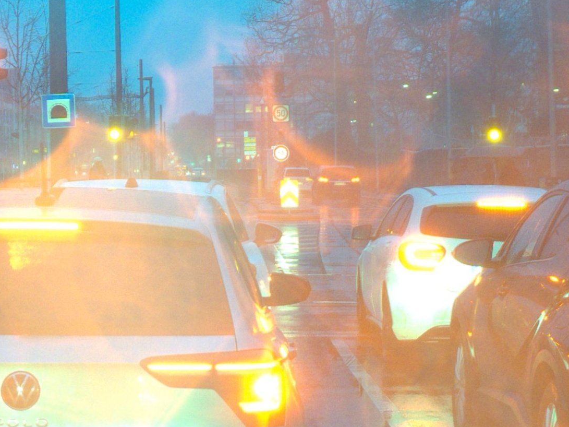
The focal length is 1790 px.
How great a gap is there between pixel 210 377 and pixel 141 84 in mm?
26823

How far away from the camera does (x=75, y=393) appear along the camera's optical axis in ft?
16.8

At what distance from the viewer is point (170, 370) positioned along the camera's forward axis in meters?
5.17

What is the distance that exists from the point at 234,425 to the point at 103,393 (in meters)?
0.40

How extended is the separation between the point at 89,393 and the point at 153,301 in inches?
12.7

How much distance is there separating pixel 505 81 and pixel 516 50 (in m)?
0.25

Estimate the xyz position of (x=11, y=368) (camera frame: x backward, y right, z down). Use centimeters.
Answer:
(-516, -79, 45)

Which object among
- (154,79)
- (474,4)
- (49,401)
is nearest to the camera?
(49,401)

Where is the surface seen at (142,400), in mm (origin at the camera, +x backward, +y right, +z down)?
(-5173, -411, 538)

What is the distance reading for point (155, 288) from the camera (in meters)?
5.17

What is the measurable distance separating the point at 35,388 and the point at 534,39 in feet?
29.7

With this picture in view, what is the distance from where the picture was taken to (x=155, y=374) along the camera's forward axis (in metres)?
5.16

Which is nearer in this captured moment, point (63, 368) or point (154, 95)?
point (63, 368)

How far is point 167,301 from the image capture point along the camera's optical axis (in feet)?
16.9

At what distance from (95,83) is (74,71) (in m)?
0.42

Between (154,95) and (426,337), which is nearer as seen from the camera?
(426,337)

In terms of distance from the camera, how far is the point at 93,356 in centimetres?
516

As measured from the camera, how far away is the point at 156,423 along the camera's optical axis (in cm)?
516

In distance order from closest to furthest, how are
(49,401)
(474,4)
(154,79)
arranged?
(49,401)
(474,4)
(154,79)

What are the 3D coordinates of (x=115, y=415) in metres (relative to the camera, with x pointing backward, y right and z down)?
(-5.15, -0.49, 0.58)

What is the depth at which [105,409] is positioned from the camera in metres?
5.14

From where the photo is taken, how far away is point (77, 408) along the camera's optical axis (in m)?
5.12
